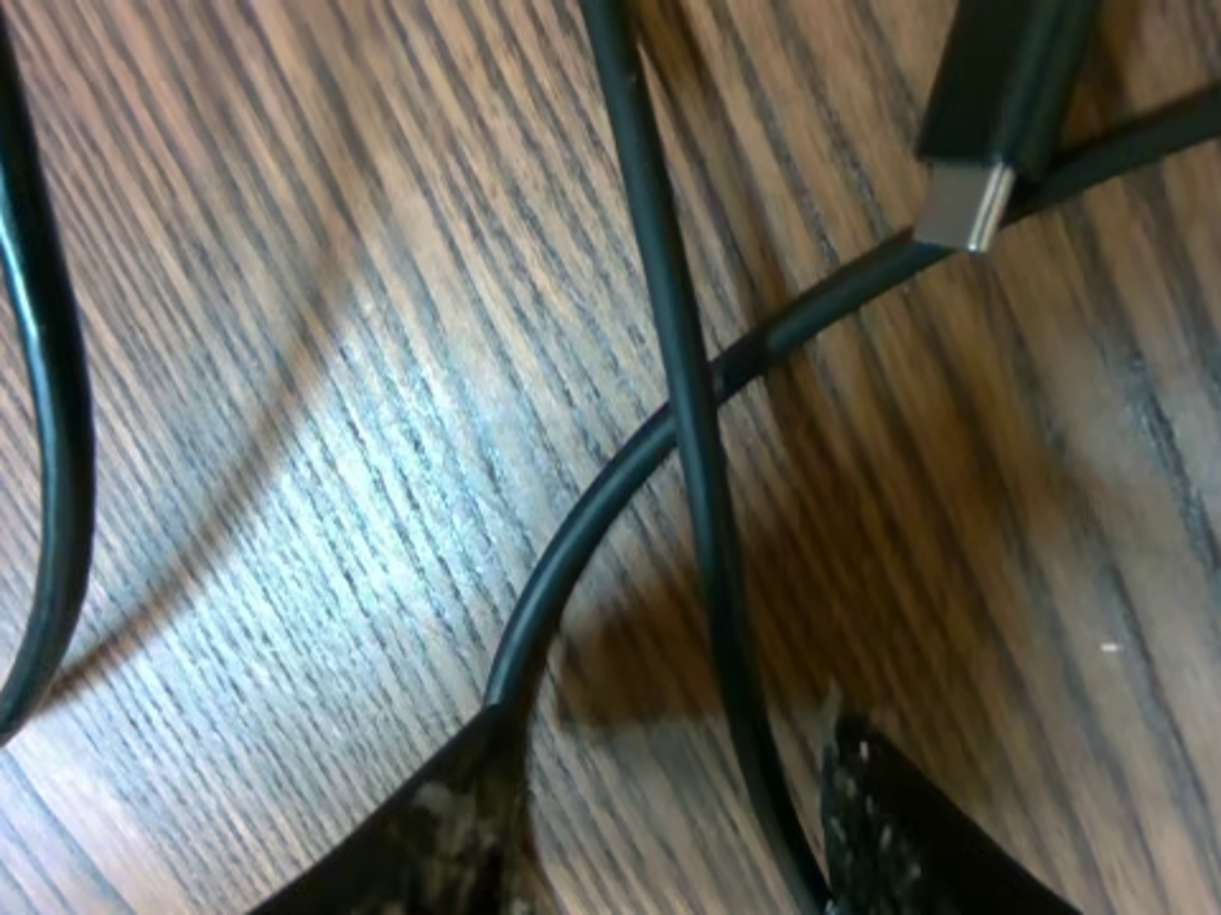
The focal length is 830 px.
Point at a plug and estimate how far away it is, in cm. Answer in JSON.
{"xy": [1018, 39], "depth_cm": 6.6}
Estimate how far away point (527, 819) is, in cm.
11.0
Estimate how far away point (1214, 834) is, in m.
0.091
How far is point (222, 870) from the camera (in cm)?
12.6
